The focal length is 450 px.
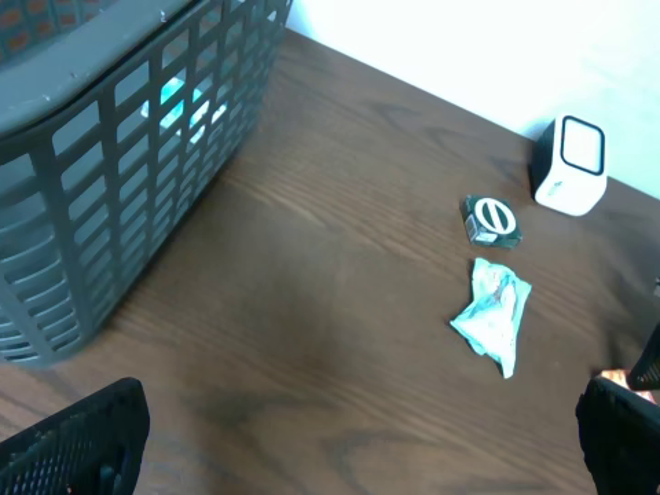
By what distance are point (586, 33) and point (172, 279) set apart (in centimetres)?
60.9

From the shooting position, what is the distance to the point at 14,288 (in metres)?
0.222

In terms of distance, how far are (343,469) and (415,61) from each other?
577mm

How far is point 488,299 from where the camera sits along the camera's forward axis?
0.458m

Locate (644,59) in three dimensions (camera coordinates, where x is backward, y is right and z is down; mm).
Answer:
(-582, 433, -259)

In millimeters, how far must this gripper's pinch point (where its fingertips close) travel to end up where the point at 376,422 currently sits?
315

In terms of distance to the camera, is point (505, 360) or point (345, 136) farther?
point (345, 136)

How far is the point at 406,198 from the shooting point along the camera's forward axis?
1.815 ft

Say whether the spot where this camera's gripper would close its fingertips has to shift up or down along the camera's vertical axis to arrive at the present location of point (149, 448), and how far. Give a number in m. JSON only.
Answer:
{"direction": "down", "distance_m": 0.113}

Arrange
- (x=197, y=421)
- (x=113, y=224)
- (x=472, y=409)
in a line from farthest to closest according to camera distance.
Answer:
(x=472, y=409), (x=197, y=421), (x=113, y=224)

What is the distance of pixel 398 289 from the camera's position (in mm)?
470

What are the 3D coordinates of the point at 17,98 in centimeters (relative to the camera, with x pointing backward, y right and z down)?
(-14.7, -9.9, -4.7)

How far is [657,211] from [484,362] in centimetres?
49.0

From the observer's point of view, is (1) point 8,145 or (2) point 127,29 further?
(2) point 127,29

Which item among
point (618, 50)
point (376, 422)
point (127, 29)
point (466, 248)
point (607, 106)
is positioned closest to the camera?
point (127, 29)

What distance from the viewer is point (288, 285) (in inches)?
17.28

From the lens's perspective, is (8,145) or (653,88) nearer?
(8,145)

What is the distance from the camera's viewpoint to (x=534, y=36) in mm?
602

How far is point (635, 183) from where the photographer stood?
28.03 inches

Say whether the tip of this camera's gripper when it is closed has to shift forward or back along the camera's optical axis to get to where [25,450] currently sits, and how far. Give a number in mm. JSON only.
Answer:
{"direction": "back", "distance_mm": 26}

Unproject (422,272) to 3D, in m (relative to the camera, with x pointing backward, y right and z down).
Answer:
(-0.492, 0.104, 0.028)

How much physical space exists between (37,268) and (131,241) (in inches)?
3.05

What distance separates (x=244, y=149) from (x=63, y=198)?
0.343 metres

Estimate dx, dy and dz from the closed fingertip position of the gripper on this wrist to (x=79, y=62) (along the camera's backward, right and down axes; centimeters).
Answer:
(-6.8, -9.4, -9.9)

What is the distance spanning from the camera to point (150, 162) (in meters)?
0.268

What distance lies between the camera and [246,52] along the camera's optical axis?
344 mm

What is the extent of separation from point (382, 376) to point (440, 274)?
14.6 centimetres
